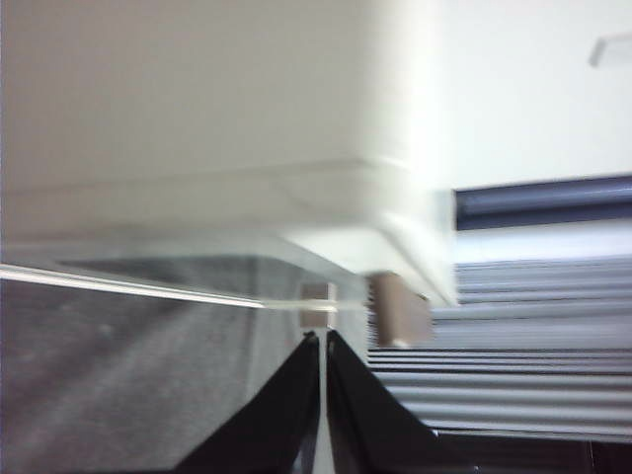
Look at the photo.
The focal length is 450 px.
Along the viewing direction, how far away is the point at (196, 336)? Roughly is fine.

373 millimetres

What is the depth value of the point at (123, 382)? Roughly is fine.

295 millimetres

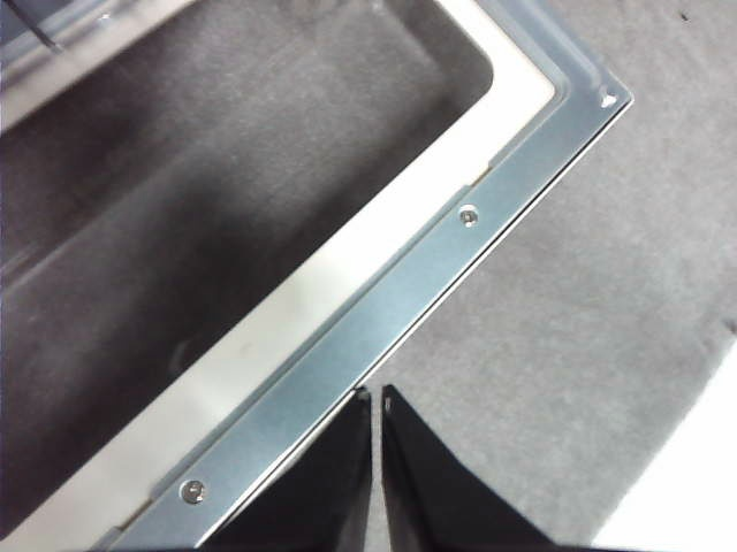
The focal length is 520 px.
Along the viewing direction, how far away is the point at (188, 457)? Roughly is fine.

157 millimetres

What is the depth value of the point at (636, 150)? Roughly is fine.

257 millimetres

